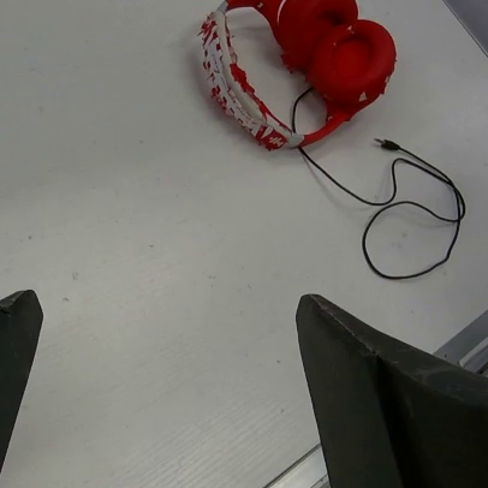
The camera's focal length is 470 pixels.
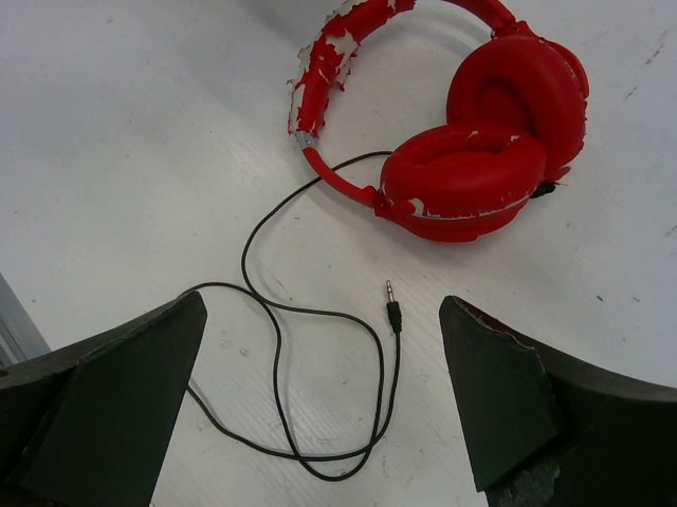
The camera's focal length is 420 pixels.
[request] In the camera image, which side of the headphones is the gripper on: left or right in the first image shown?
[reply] left
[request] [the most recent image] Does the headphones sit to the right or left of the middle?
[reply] right
